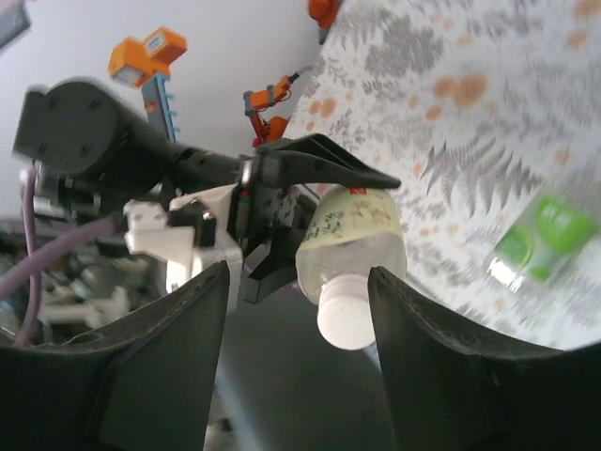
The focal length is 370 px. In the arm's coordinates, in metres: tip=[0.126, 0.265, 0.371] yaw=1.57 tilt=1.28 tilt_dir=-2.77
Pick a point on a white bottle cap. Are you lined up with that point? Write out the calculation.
White bottle cap: pixel (343, 315)
Spot straight below the gripper: (355, 277)
Gap right in the image ≈ -0.002 m
Gap up in the image ≈ -0.017 m
Image right, in the arm's axes = (cos(yaw), sin(yaw)) = (cos(1.57), sin(1.57)) = (0.001, 1.000)
Image up, in the arm's axes = (-sin(yaw), cos(yaw)) = (-1.000, 0.001)
Move = gap right × image right + gap up × image up = -0.002 × (0.001, 1.000) + (-0.017) × (-1.000, 0.001) = (0.017, -0.002) m
Goal = tip + move = (0.126, 0.265) + (0.017, -0.002) = (0.143, 0.263) m
Length of the move = √(0.017² + (-0.002)²) = 0.017 m
Lined up (within 0.02 m)? 0.017 < 0.02, so yes
